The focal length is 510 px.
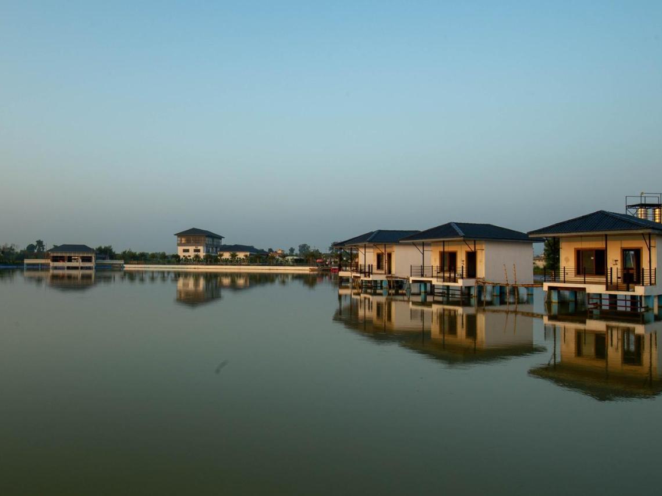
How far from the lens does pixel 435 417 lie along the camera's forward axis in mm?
6172

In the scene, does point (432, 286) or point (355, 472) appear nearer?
point (355, 472)

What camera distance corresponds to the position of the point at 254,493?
14.3 feet

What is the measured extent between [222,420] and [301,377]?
87.5 inches

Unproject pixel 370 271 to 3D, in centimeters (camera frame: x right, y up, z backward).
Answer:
(231, -139, -2976)

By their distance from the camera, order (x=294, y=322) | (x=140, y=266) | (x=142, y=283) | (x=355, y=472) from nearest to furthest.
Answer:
(x=355, y=472)
(x=294, y=322)
(x=142, y=283)
(x=140, y=266)

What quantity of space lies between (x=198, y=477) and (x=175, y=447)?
2.57ft

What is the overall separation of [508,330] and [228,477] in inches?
402

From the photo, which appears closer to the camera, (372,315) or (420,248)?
(372,315)

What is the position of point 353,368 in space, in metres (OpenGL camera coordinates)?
(0.39, -2.07, -8.81)

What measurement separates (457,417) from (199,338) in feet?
23.8

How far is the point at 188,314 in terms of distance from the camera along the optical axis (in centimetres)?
1645

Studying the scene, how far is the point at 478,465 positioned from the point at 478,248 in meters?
18.9

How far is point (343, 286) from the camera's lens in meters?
32.4

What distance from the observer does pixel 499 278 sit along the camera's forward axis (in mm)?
23200

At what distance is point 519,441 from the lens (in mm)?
5391

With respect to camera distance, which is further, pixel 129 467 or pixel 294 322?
pixel 294 322

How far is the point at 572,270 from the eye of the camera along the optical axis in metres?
18.8

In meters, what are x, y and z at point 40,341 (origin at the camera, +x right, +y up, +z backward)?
(-6.43, -2.08, -11.56)

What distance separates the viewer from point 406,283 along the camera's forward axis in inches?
1189

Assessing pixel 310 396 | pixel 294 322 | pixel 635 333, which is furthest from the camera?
pixel 294 322

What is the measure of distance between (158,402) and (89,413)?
82 cm

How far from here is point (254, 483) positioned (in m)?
4.54
